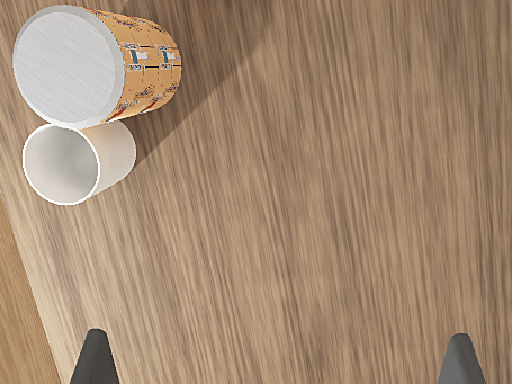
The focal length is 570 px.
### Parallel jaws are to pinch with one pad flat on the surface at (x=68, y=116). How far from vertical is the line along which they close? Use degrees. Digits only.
2

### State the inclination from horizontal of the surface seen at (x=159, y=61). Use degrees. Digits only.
90

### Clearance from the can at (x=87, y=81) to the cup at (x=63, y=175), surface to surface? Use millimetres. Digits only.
11

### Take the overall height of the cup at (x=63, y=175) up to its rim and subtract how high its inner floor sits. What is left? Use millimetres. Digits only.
67

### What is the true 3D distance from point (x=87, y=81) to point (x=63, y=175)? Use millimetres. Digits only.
137

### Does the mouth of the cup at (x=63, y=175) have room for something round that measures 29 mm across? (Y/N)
Y

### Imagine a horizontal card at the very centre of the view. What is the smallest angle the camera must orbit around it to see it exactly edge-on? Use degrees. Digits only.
75

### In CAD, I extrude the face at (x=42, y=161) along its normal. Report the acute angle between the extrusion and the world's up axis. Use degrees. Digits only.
90

